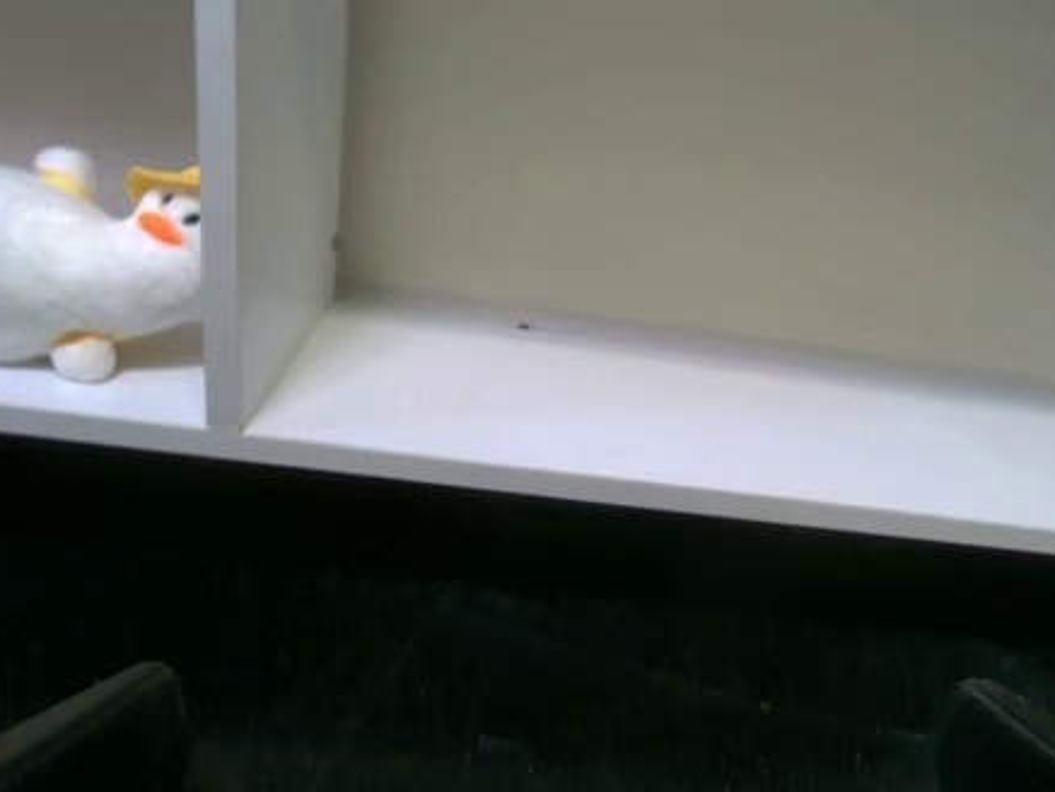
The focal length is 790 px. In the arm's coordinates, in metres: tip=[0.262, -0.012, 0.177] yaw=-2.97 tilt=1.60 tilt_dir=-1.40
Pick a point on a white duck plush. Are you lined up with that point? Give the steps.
White duck plush: pixel (44, 278)
Spot straight below the gripper: below the image
Gap right in the image ≈ -0.195 m
Gap up in the image ≈ 0.210 m
Image right, in the arm's axes = (cos(yaw), sin(yaw)) = (cos(-2.97), sin(-2.97)) = (-0.985, -0.171)
Image up, in the arm's axes = (-sin(yaw), cos(yaw)) = (0.171, -0.985)
Move = gap right × image right + gap up × image up = -0.195 × (-0.985, -0.171) + 0.210 × (0.171, -0.985) = (0.228, -0.174) m
New position = tip + move = (0.262, -0.012) + (0.228, -0.174) = (0.490, -0.186) m
Length of the move = √(0.228² + (-0.174)²) = 0.287 m
Lined up (within 0.02 m)? 0.287 ≥ 0.02, so no
